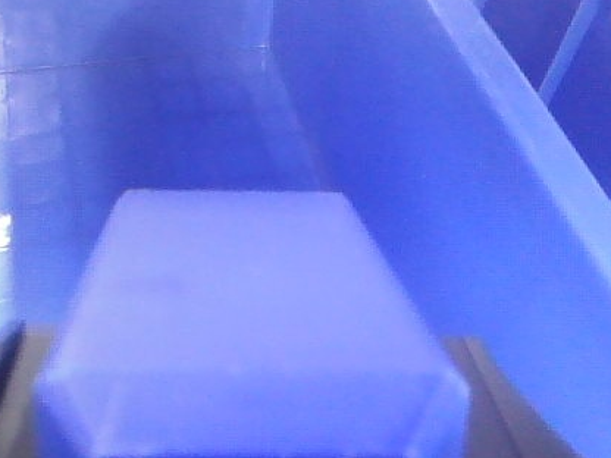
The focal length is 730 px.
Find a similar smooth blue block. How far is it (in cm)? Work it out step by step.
Position in the image: (238, 344)
Endpoints: (37, 398), (469, 398)
Apparent span = 469 - 37 = 432 px
True span ~ 4.3 cm
Distance from the camera = focal length * true span / apparent span = 730 * 4.3 / 432 = 7.3 cm
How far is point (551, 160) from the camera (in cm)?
24.7
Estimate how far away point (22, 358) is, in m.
0.106
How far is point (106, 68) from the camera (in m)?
0.508
